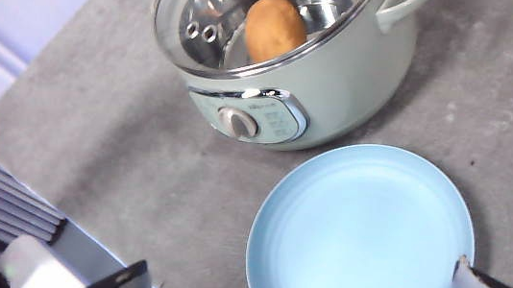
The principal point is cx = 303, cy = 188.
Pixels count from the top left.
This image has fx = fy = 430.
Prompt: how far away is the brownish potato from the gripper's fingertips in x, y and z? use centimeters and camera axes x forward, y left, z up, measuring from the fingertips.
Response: (28.9, 2.8, 18.0)

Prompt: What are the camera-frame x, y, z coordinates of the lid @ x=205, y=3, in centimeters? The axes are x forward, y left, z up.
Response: (48.0, 10.9, 20.5)

